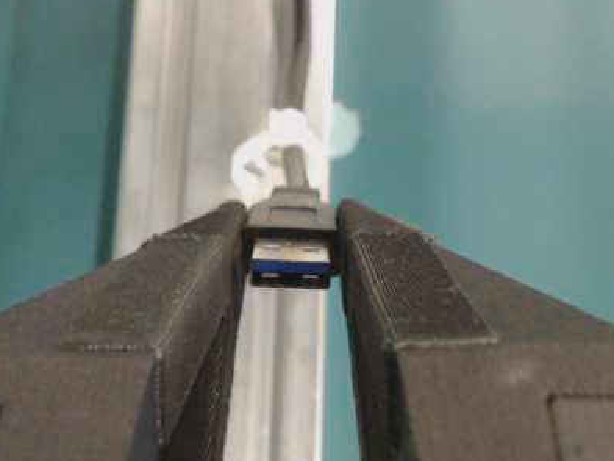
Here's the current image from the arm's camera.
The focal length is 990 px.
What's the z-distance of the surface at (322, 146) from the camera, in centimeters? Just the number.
30.3
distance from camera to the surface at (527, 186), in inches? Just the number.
12.3
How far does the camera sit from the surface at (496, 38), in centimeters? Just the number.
32.3
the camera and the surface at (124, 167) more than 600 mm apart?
no
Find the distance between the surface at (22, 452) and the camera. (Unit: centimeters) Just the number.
7.3
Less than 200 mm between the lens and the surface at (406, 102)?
no
